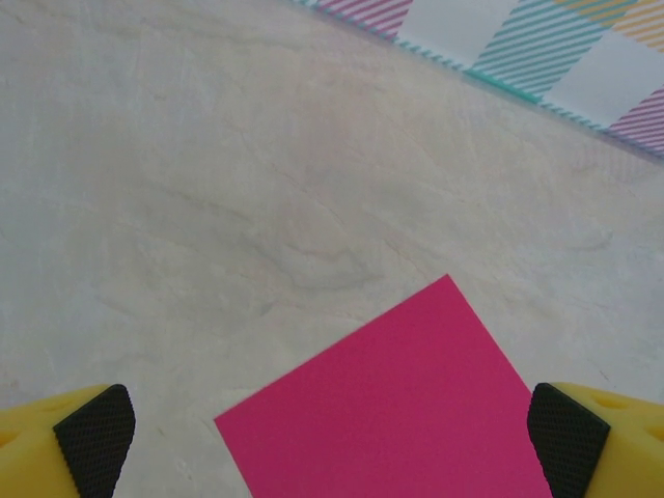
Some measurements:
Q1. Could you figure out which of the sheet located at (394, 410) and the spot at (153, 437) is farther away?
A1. the sheet located at (394, 410)

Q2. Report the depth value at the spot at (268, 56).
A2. 34.3 centimeters

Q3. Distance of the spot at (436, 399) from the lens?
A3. 26.3 centimeters

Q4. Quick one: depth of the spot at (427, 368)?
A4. 27.0 centimeters

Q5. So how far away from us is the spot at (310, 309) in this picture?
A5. 26.4 centimeters

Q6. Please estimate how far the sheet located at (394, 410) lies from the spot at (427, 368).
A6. 3.7 centimeters

